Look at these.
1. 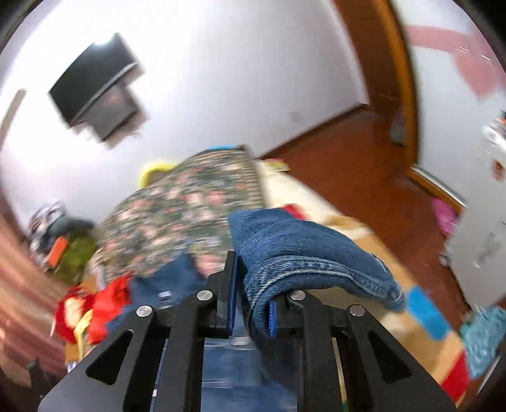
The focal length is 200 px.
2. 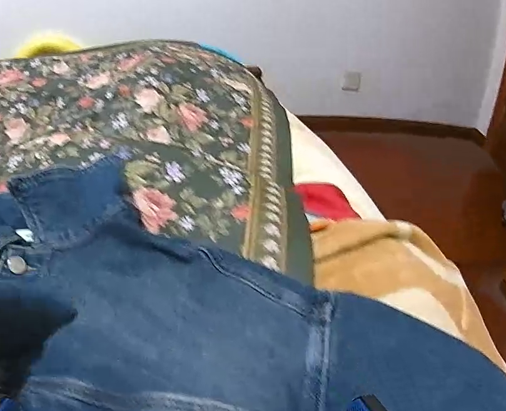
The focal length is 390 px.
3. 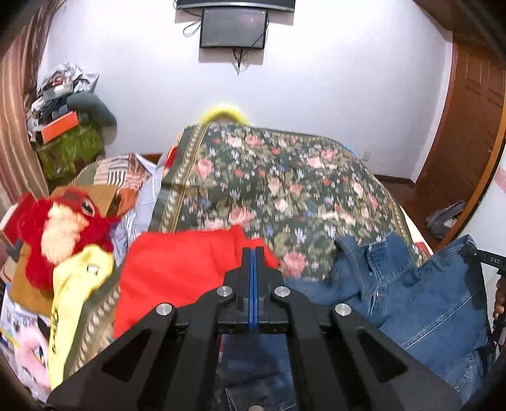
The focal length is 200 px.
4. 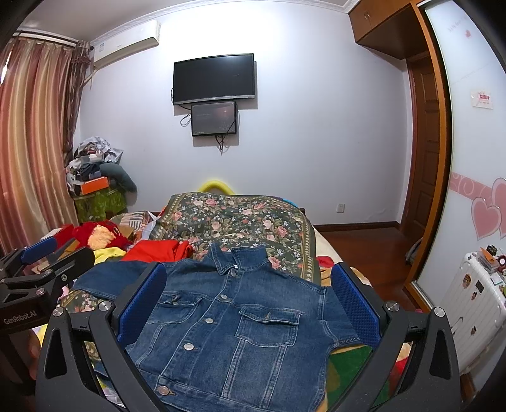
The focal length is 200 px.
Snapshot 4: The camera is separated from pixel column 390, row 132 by 153.2 cm.
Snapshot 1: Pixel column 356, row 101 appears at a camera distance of 159.9 cm.
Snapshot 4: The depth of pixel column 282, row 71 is 139.5 cm.
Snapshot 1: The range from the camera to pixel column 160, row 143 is 135.8 cm.
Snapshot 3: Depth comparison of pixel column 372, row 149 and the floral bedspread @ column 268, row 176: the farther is pixel column 372, row 149.
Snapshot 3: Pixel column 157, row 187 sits 43.0 cm from the camera.
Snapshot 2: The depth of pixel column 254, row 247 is 34.6 cm.
